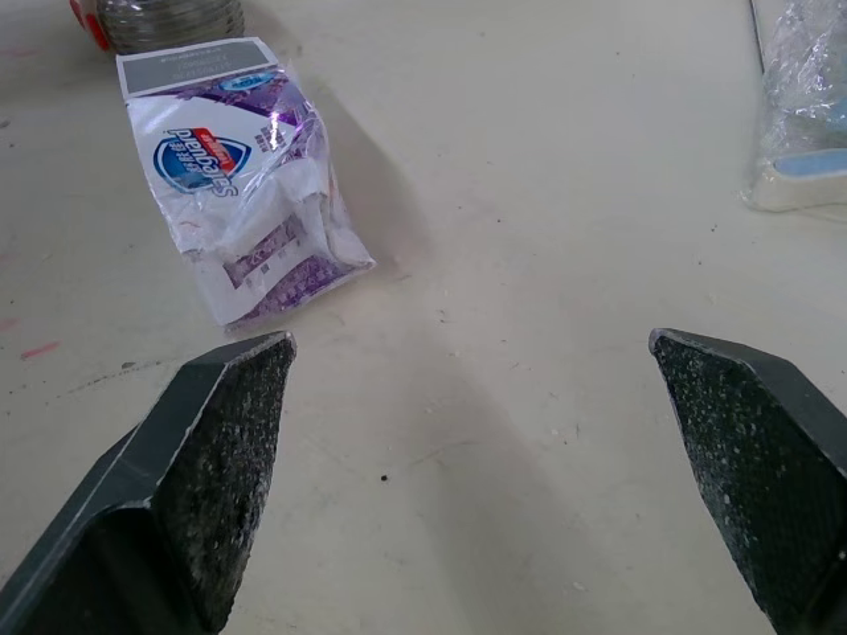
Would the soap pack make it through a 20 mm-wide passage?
No.
